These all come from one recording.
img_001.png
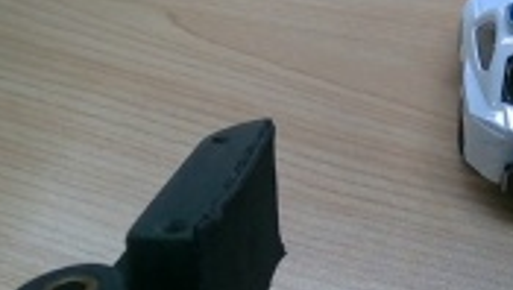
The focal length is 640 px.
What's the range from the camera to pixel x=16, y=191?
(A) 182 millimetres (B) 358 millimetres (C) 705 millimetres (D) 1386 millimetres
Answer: A
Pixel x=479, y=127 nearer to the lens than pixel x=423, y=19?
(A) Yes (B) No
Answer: A
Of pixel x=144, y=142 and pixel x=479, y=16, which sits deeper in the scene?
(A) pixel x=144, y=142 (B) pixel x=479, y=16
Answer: A
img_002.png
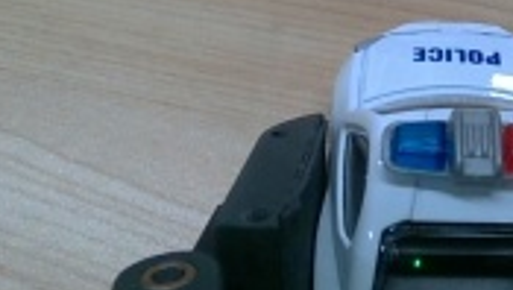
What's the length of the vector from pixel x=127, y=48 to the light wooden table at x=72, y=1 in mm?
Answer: 18 millimetres
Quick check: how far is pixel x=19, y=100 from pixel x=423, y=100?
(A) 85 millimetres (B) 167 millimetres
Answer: A
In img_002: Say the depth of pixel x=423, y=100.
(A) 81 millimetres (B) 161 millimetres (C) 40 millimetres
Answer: A
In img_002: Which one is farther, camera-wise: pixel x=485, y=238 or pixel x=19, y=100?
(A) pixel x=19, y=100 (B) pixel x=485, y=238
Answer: A
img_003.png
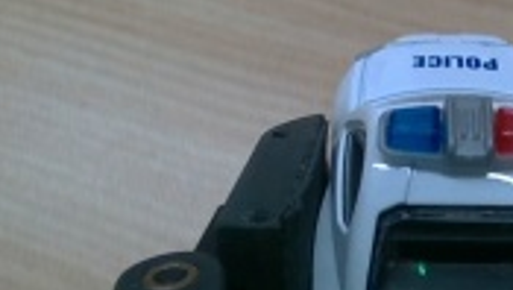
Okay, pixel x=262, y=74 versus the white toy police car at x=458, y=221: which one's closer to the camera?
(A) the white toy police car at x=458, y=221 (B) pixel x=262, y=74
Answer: A
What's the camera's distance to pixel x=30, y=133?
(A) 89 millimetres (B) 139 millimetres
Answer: B
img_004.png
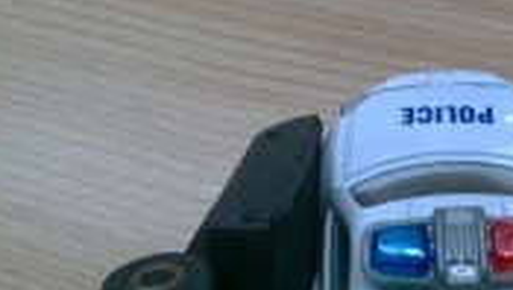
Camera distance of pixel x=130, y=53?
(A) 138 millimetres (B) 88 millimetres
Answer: A
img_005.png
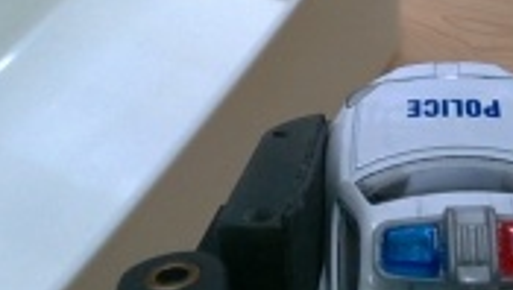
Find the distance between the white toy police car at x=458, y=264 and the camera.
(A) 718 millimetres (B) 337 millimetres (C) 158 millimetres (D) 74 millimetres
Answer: D
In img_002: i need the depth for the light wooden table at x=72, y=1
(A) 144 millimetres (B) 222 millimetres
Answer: A
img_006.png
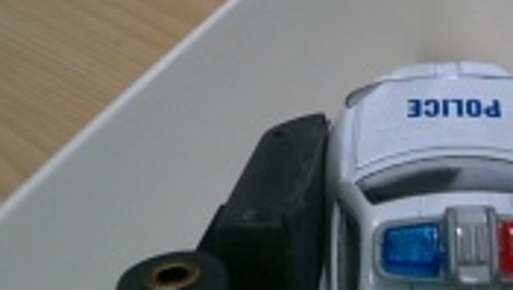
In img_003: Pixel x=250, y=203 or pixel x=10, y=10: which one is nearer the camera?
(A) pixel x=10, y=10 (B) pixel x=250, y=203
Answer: B
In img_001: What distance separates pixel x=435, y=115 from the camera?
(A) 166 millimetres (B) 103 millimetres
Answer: A
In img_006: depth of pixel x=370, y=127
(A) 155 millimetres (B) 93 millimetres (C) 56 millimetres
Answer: B
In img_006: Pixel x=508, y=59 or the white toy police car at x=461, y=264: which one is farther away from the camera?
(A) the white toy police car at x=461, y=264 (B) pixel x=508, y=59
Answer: B
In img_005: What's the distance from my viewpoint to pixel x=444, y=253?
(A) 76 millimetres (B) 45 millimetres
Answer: A
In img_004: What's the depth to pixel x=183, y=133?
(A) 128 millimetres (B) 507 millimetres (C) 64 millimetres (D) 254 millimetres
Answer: A
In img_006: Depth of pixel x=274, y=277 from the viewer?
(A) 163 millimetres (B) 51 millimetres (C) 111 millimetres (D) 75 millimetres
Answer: D
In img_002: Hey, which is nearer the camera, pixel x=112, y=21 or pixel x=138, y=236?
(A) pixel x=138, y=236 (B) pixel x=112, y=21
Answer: A
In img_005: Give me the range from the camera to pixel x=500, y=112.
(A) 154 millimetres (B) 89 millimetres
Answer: B
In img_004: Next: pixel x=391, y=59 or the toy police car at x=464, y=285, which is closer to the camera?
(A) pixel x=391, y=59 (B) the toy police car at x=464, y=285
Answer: B
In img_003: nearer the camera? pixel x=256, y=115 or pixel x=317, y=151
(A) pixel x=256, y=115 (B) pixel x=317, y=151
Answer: B
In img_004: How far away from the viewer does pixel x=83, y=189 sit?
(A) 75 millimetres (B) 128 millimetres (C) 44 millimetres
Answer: B
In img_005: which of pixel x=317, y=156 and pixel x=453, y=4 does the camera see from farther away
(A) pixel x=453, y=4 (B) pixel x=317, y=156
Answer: A
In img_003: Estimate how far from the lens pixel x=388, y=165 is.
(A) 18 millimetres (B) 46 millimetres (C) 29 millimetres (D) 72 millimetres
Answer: D
